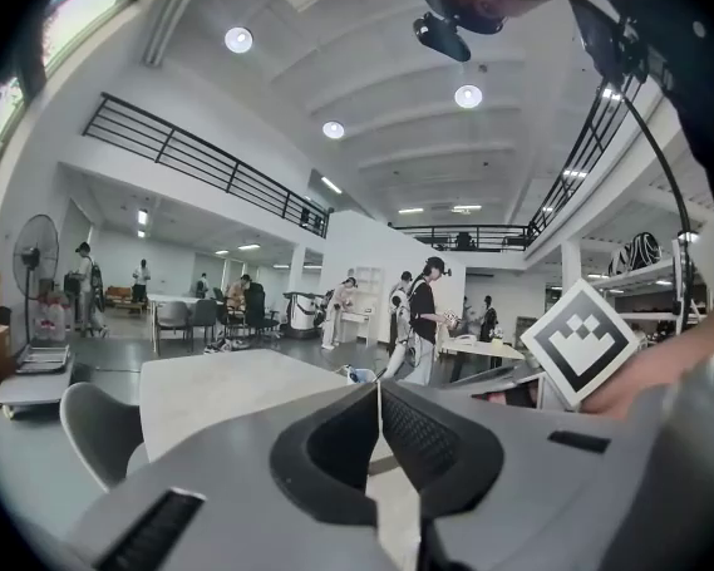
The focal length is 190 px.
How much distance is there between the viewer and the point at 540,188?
420.0 centimetres

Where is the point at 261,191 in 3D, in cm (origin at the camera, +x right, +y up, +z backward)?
(-215.2, 208.3, -375.7)

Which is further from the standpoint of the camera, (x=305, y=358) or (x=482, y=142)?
(x=482, y=142)

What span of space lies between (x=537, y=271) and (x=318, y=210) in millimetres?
6547

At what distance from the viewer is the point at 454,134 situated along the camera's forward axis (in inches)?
155.12

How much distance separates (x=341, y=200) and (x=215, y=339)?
6.604 m

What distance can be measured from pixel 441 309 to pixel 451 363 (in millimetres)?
1089

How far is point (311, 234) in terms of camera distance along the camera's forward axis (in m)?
5.041

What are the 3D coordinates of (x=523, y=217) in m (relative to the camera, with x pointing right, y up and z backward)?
(6.779, 2.819, -5.786)

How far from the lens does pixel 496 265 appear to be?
13.248 ft

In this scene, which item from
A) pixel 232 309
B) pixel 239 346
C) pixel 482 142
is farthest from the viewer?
pixel 482 142

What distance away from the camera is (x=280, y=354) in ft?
3.122

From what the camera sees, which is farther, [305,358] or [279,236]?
[279,236]

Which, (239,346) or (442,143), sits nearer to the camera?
(239,346)

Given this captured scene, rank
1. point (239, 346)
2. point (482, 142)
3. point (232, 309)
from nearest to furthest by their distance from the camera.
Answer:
point (239, 346)
point (232, 309)
point (482, 142)

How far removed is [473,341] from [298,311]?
134.66 inches

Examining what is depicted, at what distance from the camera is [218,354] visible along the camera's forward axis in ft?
2.582

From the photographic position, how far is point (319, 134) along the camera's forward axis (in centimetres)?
460.0

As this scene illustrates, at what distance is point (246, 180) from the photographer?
352.3 cm

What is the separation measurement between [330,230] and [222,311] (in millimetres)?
3576

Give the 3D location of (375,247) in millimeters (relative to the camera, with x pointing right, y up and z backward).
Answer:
(450, 915, -4484)

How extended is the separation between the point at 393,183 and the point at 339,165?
2188 mm

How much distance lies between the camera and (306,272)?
307.27 inches
